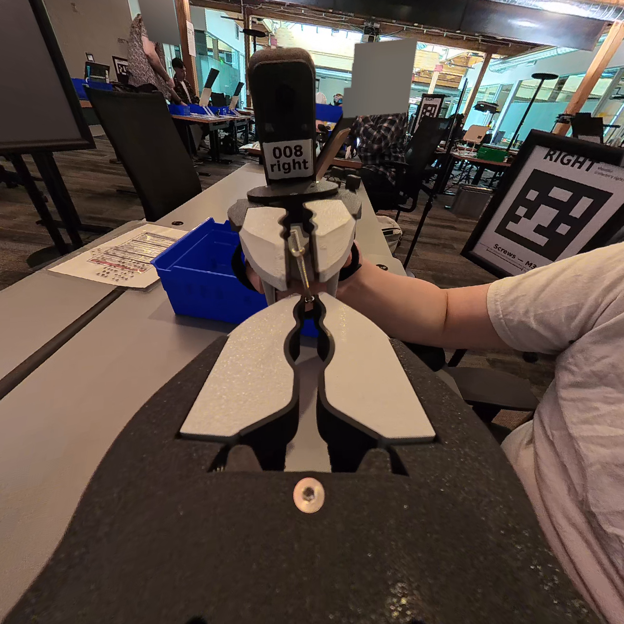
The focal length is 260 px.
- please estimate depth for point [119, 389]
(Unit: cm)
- 32.7 cm, roughly.
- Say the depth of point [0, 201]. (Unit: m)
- Point [0, 201] sits about 2.406 m away.
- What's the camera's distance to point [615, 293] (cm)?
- Looks like 27.3 cm.
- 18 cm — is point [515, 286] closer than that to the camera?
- No.
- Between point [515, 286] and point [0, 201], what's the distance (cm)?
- Roughly 387.8 cm.
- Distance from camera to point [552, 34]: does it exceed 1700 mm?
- Yes.
